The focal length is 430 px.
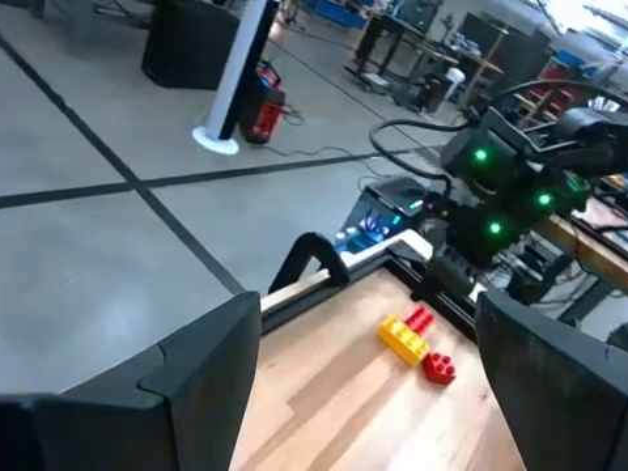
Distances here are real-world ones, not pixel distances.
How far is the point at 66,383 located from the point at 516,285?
2353mm

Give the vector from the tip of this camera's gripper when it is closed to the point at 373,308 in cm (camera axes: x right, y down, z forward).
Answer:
(6.9, 8.2, 48.2)

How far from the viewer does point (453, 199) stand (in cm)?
47.5

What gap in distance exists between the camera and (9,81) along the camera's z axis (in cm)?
232.7

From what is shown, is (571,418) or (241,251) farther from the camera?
(241,251)

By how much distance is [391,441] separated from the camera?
1.394ft

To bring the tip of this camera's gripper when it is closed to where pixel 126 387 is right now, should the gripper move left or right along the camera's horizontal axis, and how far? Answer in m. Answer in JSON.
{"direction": "left", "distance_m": 0.042}

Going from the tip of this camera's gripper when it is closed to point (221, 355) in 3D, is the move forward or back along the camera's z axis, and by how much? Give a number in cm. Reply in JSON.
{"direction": "back", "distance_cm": 3.1}

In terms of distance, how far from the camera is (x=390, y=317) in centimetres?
54.8

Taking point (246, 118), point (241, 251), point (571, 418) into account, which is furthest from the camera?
point (246, 118)

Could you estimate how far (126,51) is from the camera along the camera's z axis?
11.085ft

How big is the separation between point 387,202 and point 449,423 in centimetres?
136.6

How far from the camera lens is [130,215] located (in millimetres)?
1886

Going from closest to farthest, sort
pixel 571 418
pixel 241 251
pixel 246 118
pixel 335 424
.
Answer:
pixel 571 418 → pixel 335 424 → pixel 241 251 → pixel 246 118

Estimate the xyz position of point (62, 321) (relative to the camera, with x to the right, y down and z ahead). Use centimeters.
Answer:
(-78.4, 26.8, 134.8)

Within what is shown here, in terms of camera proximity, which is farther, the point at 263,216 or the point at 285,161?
the point at 285,161

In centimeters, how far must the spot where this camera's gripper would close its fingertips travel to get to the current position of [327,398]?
35.9

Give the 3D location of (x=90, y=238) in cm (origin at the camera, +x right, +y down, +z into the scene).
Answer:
(-86.4, 1.3, 167.8)

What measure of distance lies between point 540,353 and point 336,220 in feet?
8.497

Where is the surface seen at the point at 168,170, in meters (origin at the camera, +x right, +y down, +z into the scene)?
(-0.774, -0.344, 2.296)

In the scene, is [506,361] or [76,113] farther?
[76,113]

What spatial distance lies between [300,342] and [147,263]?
137.3cm

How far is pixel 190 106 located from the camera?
3065 millimetres

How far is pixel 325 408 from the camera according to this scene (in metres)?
0.424

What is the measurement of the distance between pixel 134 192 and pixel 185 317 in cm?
77.0

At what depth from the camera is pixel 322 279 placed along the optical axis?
568 mm

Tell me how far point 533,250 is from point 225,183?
6.702 ft
